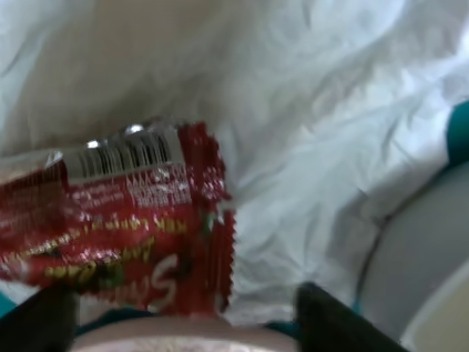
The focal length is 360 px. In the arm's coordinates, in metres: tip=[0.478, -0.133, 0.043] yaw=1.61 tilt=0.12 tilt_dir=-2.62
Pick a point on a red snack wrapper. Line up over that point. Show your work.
Red snack wrapper: at (54, 229)
Spot straight below the gripper: (184, 290)
Offset right in the image ≈ -0.034 m
Offset up in the image ≈ 0.017 m
Image right, in the arm's axes = (cos(yaw), sin(yaw)) = (cos(1.61), sin(1.61)) = (-0.039, 0.999)
Image up, in the arm's axes = (-sin(yaw), cos(yaw)) = (-0.999, -0.039)
Move = offset right × image right + offset up × image up = -0.034 × (-0.039, 0.999) + 0.017 × (-0.999, -0.039) = (-0.016, -0.035) m
New position = tip + move = (0.478, -0.133) + (-0.016, -0.035) = (0.462, -0.168) m
Distance to move = √((-0.016)² + (-0.035)²) = 0.038 m
Lined up already (within 0.02 m)? 0.038 ≥ 0.02, so no
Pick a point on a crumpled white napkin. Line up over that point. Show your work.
Crumpled white napkin: at (199, 68)
Spot straight below the gripper: (184, 290)
Offset right in the image ≈ 0.002 m
Offset up in the image ≈ 0.056 m
Image right, in the arm's axes = (cos(yaw), sin(yaw)) = (cos(1.61), sin(1.61)) = (-0.039, 0.999)
Image up, in the arm's axes = (-sin(yaw), cos(yaw)) = (-0.999, -0.039)
Move = offset right × image right + offset up × image up = 0.002 × (-0.039, 0.999) + 0.056 × (-0.999, -0.039) = (-0.056, 0.000) m
New position = tip + move = (0.478, -0.133) + (-0.056, 0.000) = (0.422, -0.133) m
Distance to move = √((-0.056)² + 0.000²) = 0.056 m
Lined up already (within 0.02 m)? 0.056 ≥ 0.02, so no
